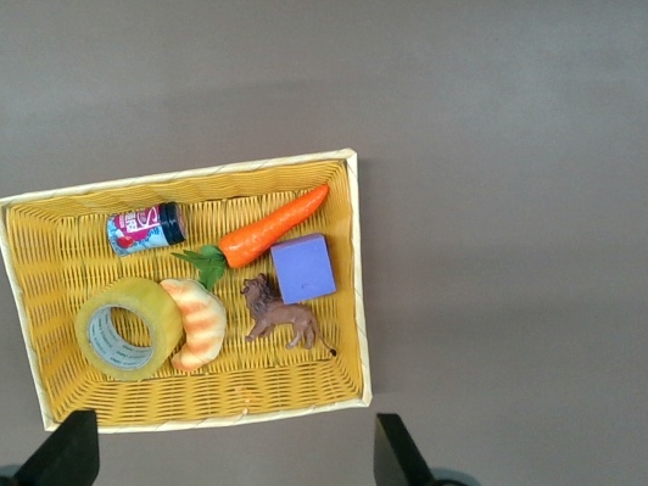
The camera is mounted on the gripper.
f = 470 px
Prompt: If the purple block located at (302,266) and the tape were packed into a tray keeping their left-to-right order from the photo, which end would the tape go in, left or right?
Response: left

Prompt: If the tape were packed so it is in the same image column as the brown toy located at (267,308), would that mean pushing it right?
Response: yes

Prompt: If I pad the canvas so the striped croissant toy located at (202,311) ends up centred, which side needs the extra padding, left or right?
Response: left

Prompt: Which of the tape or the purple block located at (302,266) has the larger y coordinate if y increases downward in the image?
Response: the tape

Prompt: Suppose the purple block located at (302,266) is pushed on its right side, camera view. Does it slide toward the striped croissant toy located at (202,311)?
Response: yes

